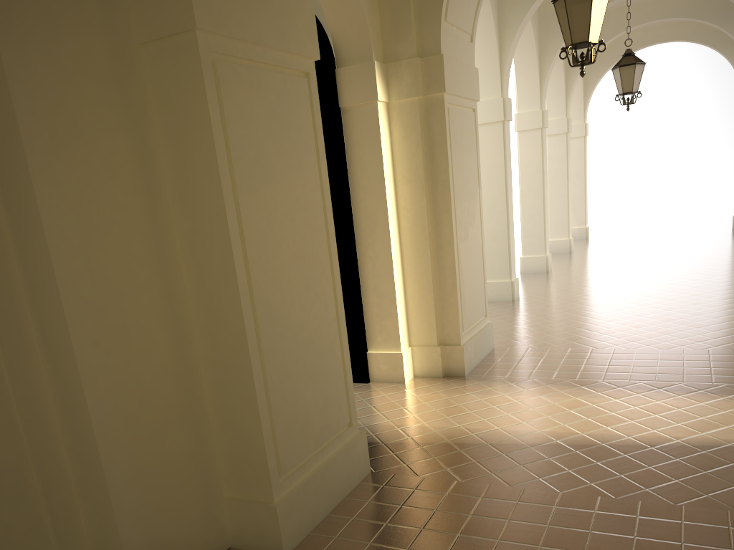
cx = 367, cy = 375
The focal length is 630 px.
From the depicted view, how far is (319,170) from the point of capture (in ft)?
16.7

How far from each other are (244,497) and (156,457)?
0.83 m

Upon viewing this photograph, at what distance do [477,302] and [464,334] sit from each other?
0.71m

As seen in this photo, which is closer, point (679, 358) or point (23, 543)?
point (23, 543)

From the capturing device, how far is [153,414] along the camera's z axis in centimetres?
413

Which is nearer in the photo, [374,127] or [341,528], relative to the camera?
[341,528]

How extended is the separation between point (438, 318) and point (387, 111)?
8.85ft

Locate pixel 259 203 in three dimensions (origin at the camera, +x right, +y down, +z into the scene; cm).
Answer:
(-74, -119, 436)

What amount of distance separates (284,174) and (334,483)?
2518mm

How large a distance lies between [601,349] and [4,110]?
7.87m

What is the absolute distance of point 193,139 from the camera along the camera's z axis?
3.98 m

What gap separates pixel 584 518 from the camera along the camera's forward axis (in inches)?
187

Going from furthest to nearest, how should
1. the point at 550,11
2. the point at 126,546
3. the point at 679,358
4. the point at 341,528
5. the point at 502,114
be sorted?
the point at 550,11
the point at 502,114
the point at 679,358
the point at 341,528
the point at 126,546

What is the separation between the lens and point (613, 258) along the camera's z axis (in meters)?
17.6

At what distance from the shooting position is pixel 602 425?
21.0 ft

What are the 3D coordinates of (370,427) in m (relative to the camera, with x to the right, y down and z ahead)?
(0.04, 0.59, 7.07)

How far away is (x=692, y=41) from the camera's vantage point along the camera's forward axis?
65.8ft

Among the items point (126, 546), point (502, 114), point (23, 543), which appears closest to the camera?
point (23, 543)

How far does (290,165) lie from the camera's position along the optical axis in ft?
15.4

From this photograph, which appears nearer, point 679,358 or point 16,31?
point 16,31

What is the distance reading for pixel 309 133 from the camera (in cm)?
490

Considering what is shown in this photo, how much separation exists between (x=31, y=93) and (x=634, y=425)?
573 cm

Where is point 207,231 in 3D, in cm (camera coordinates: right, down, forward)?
(-105, -95, 415)
